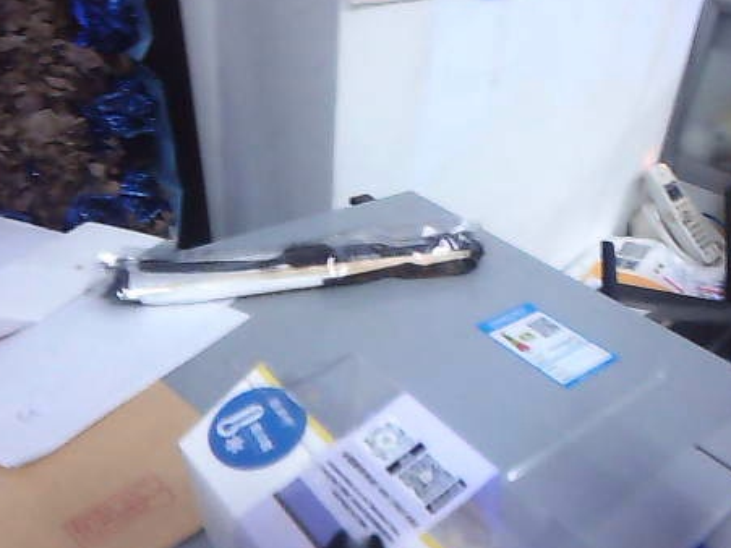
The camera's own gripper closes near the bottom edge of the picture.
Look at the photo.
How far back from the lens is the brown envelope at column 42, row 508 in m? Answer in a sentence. The range from the camera to the brown envelope at column 42, row 508 is 0.269 meters.
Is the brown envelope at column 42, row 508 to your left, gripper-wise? yes
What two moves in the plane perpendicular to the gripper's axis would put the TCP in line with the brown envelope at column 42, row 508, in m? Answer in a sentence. To center the brown envelope at column 42, row 508 on the tool axis, the gripper moves 0.132 meters to the left and 0.133 meters down.
